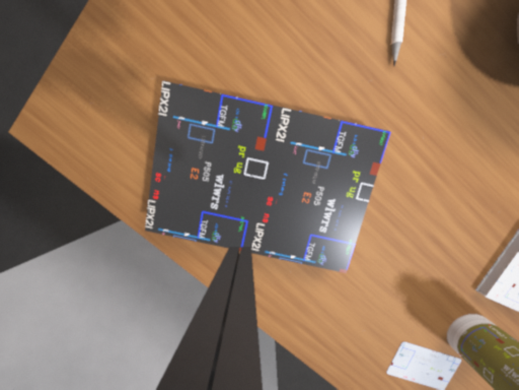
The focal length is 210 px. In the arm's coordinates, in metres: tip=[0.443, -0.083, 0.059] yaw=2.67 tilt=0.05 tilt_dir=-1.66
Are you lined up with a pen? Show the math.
Pen: pixel (397, 27)
Where the gripper would land: (252, 208)
Offset right in the image ≈ 0.143 m
Offset up in the image ≈ 0.180 m
Image right, in the arm's axes = (cos(yaw), sin(yaw)) = (cos(2.67), sin(2.67)) = (-0.891, 0.454)
Image up, in the arm's axes = (-sin(yaw), cos(yaw)) = (-0.454, -0.891)
Move = offset right × image right + offset up × image up = 0.143 × (-0.891, 0.454) + 0.180 × (-0.454, -0.891) = (-0.209, -0.095) m
New position = tip + move = (0.443, -0.083) + (-0.209, -0.095) = (0.234, -0.178) m
Length of the move = √((-0.209)² + (-0.095)²) = 0.230 m
Lined up (within 0.02 m)? 0.230 ≥ 0.02, so no
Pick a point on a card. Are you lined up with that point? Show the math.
Card: pixel (423, 366)
Where the gripper would land: (252, 208)
Offset right in the image ≈ 0.233 m
Offset up in the image ≈ -0.225 m
Image right, in the arm's axes = (cos(yaw), sin(yaw)) = (cos(2.67), sin(2.67)) = (-0.891, 0.454)
Image up, in the arm's axes = (-sin(yaw), cos(yaw)) = (-0.454, -0.891)
Move = offset right × image right + offset up × image up = 0.233 × (-0.891, 0.454) + (-0.225) × (-0.454, -0.891) = (-0.105, 0.306) m
New position = tip + move = (0.443, -0.083) + (-0.105, 0.306) = (0.338, 0.223) m
Length of the move = √((-0.105)² + 0.306²) = 0.324 m
Lined up (within 0.02 m)? 0.324 ≥ 0.02, so no
